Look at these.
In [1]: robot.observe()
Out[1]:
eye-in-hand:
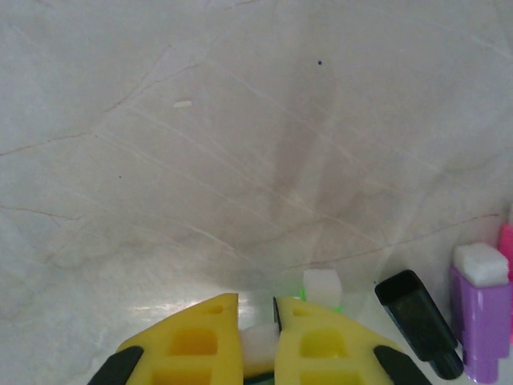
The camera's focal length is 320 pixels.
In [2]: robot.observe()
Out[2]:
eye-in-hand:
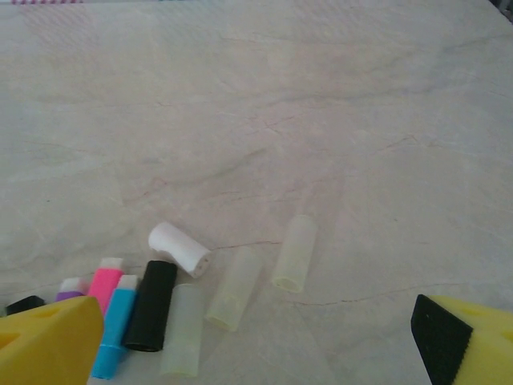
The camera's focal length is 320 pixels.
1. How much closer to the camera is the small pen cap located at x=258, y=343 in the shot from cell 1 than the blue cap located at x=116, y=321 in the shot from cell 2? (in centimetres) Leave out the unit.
6.1
